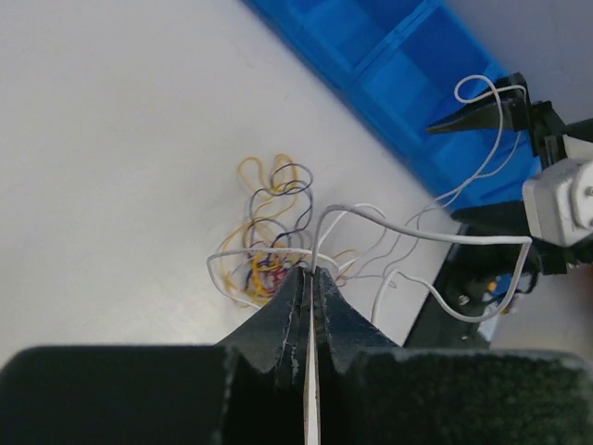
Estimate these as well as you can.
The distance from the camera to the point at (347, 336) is 8.0 cm.
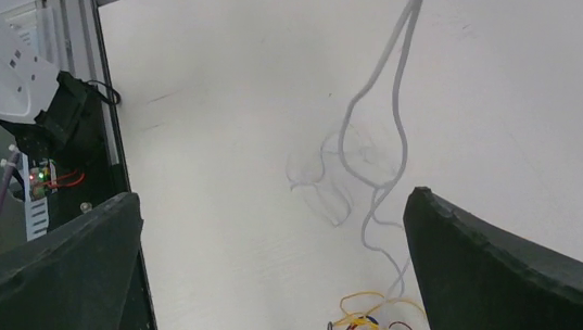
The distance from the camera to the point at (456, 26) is 61.9 cm.
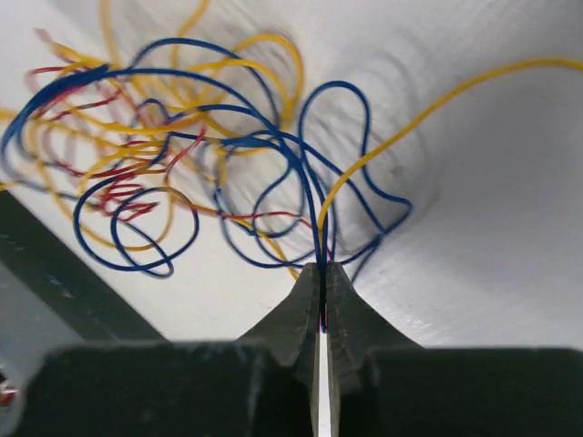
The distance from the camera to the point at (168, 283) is 26.2 cm.
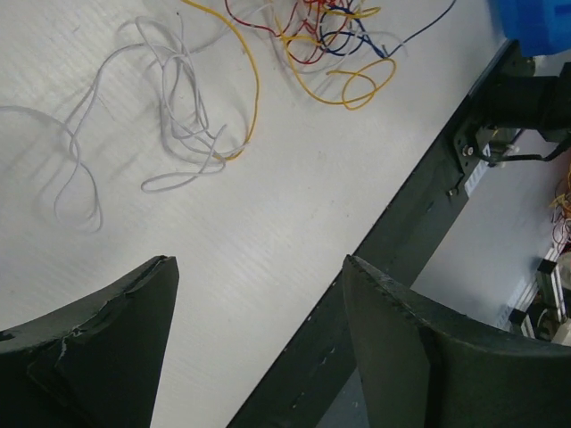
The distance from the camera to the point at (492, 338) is 7.1 cm.
